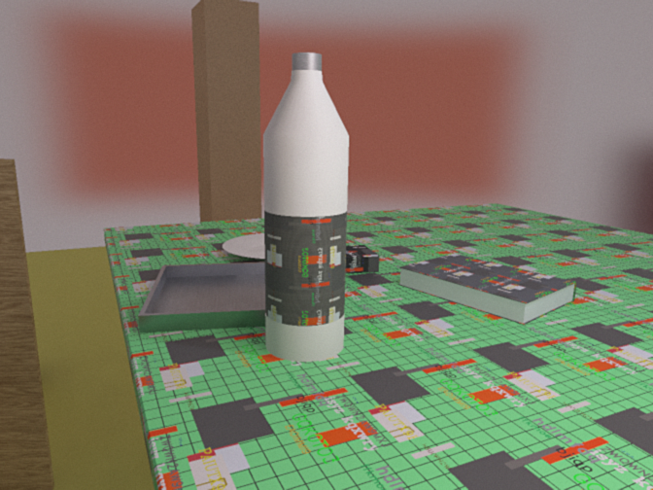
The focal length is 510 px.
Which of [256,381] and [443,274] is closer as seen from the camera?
[256,381]

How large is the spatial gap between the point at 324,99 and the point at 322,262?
6.37 inches

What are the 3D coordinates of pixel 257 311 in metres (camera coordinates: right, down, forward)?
(-0.085, 0.081, 0.625)

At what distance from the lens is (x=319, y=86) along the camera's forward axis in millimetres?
504

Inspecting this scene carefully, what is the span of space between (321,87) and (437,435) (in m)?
0.336

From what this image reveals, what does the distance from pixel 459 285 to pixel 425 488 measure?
39.9 cm

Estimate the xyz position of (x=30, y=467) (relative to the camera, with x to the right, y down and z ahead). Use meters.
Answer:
(-0.929, 0.697, 1.614)

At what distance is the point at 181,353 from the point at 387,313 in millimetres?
271

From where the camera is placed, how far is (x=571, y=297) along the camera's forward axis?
736 millimetres

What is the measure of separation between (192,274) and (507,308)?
47.7 cm

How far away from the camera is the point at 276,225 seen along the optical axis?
51.5cm

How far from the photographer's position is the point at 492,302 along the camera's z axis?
680 mm

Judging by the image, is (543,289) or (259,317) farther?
(543,289)

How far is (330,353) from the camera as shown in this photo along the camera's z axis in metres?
0.548

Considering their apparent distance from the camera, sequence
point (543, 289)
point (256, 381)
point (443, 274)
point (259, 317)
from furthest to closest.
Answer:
point (443, 274) → point (543, 289) → point (259, 317) → point (256, 381)

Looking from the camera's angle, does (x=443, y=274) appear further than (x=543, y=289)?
Yes

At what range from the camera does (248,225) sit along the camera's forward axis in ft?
4.122

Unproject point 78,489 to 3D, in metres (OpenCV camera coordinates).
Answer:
(-0.794, 0.782, 1.643)

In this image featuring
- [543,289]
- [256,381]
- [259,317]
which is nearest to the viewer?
[256,381]

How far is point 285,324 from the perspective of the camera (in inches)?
21.00

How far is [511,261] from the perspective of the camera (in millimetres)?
958

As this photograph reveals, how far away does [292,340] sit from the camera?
0.535 metres

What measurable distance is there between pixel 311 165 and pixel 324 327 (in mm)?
168
